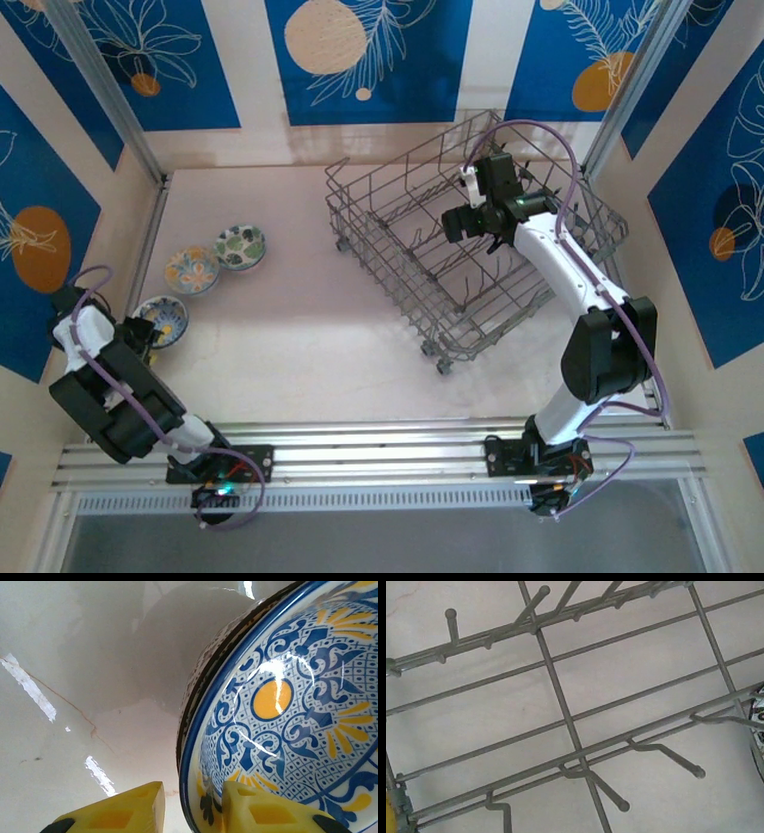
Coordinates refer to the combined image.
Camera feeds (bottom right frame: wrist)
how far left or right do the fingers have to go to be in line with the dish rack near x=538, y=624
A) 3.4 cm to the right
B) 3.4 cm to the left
B)
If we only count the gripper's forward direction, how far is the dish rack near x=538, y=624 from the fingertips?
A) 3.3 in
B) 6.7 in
B)
